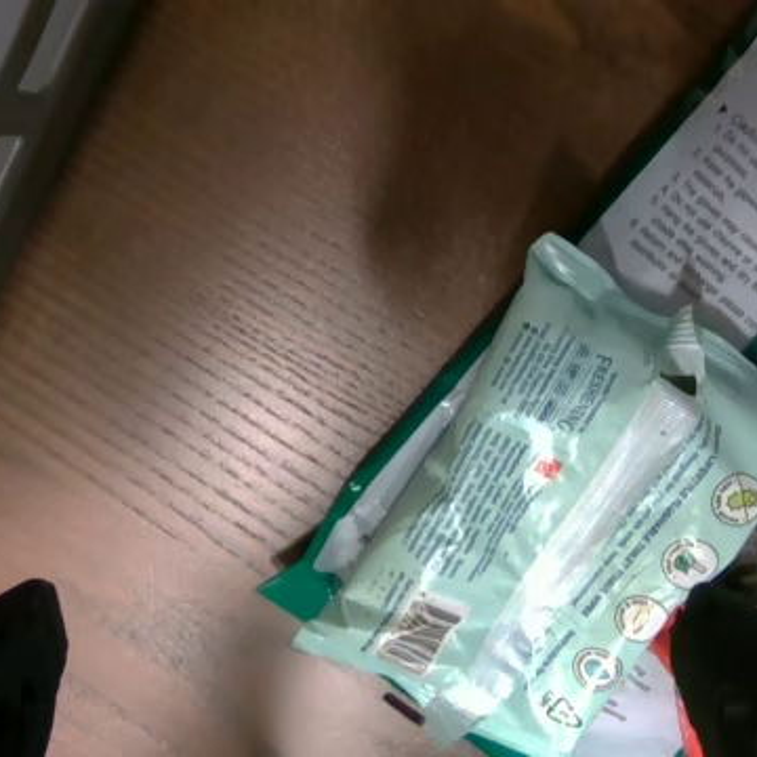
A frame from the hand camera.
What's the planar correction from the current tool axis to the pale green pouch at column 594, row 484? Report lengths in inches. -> right 2.2 in, down 0.9 in
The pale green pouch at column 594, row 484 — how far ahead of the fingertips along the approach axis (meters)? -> approximately 0.065 m
